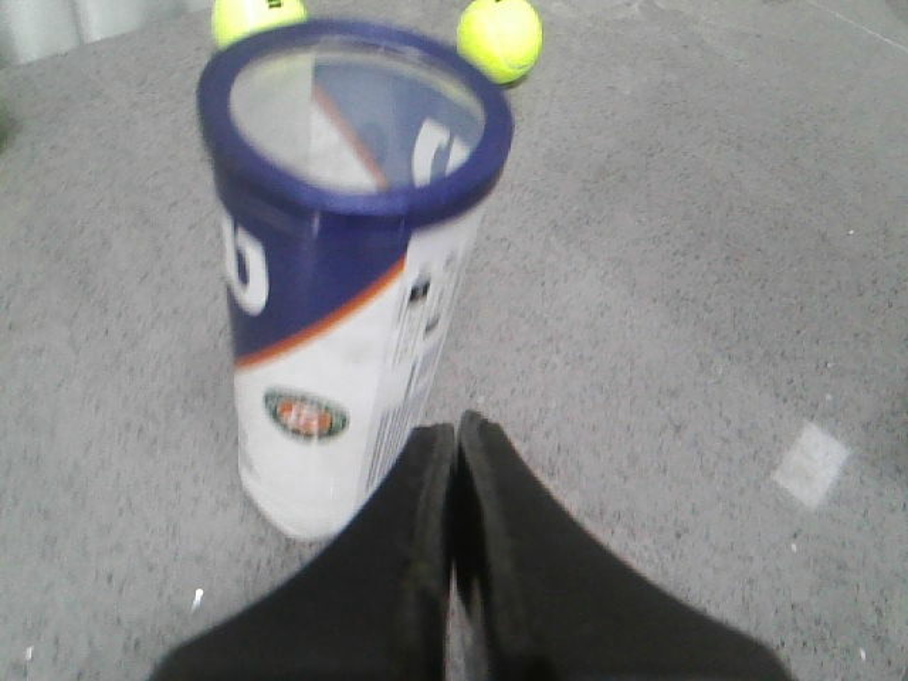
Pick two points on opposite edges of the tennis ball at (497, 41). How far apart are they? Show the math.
True size ≈ 6.4 cm
Endpoints: (457, 41), (541, 41)
Size in pixels = 541 − 457 = 84 px
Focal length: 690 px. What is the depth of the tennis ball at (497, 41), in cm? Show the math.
Distance = focal length × true size / size in pixels = 690 × 6.4 / 84 = 52.6 cm
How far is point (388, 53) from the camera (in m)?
0.200
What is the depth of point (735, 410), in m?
0.395
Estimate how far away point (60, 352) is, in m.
0.352
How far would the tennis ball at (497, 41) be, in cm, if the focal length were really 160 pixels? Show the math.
Distance = focal length × true size / size in pixels = 160 × 6.4 / 84 = 12.2 cm
